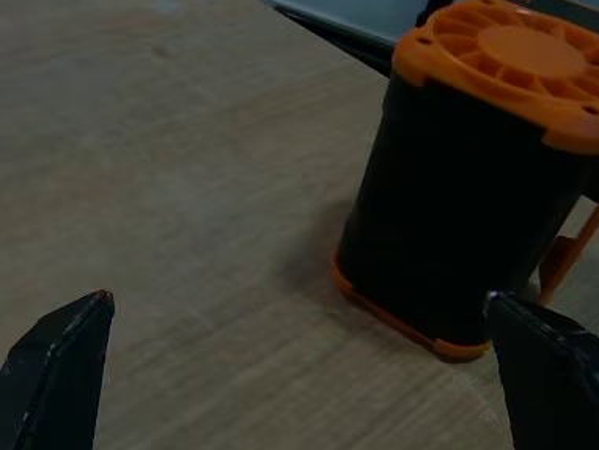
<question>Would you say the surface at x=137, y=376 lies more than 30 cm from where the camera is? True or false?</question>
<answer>false</answer>
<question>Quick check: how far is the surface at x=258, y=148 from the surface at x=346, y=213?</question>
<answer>roughly 4.8 cm</answer>
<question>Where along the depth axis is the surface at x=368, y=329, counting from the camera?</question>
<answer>roughly 19.1 cm</answer>
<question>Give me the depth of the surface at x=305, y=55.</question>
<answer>roughly 32.2 cm</answer>
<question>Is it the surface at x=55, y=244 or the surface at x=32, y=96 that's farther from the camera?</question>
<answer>the surface at x=32, y=96</answer>
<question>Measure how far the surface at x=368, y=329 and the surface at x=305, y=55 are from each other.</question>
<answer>roughly 17.7 cm</answer>
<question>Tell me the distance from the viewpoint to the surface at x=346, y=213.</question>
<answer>roughly 23.1 cm</answer>
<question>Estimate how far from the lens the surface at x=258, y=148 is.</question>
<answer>roughly 25.3 cm</answer>
